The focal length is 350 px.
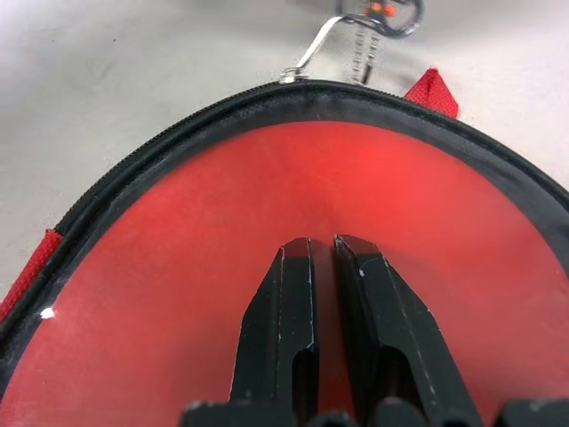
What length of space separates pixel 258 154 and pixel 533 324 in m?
0.094

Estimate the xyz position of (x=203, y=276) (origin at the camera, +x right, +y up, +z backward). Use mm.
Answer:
(-22, -18, -102)

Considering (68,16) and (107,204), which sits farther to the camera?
(68,16)

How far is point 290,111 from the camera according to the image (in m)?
0.124

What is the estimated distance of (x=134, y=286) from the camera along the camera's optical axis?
99mm

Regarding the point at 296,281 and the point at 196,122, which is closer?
the point at 296,281

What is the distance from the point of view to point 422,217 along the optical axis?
0.357 feet

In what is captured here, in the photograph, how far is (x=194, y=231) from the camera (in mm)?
107

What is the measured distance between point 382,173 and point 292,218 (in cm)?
3.4

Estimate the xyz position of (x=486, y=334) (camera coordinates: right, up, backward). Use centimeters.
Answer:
(5.6, -3.3, -9.4)

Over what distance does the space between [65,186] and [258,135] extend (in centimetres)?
7.8

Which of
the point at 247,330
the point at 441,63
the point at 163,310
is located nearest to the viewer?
the point at 247,330

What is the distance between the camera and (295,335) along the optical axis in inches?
2.44

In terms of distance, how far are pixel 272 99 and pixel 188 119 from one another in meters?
0.030

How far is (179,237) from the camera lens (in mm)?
106

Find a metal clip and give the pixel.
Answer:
[377, 14]

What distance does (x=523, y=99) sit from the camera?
0.140 meters

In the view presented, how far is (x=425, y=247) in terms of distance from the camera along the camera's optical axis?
0.105 metres
